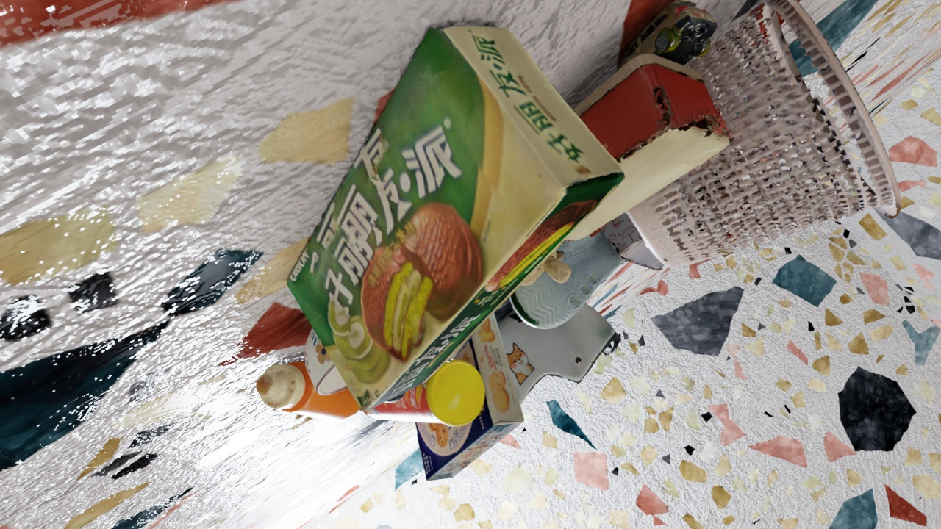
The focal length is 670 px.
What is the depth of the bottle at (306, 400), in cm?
66.3
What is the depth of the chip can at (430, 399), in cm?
81.8
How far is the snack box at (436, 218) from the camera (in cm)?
41.6
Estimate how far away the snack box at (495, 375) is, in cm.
85.1
